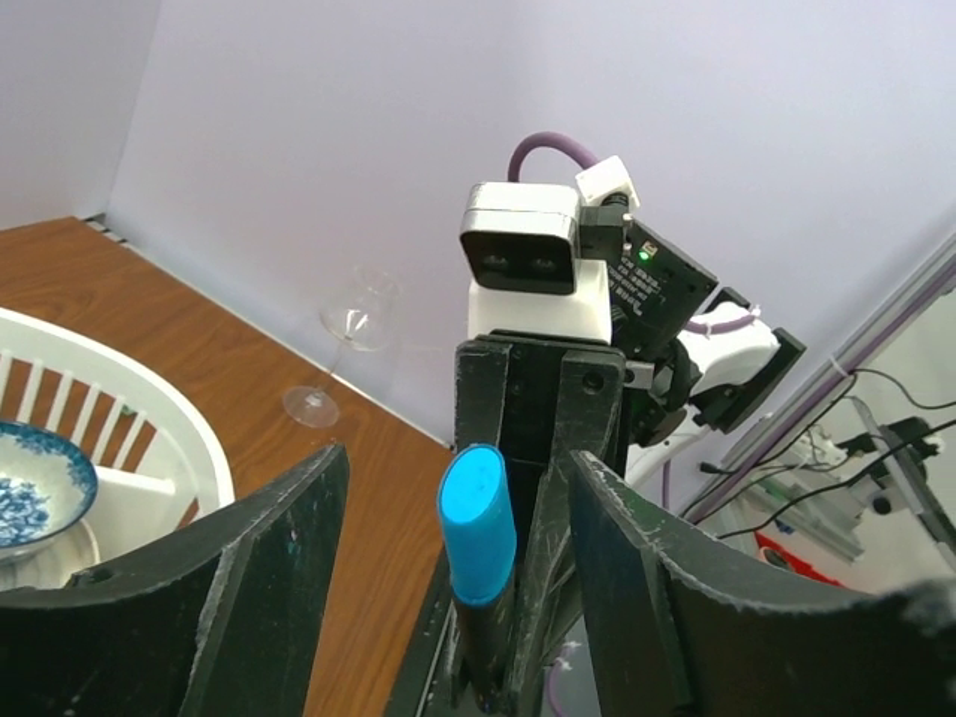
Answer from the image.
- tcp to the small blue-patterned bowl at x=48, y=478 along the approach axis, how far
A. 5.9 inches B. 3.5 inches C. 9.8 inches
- A
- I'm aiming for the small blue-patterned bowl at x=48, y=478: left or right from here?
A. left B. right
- A
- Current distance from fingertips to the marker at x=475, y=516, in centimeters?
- 1.8 centimeters.
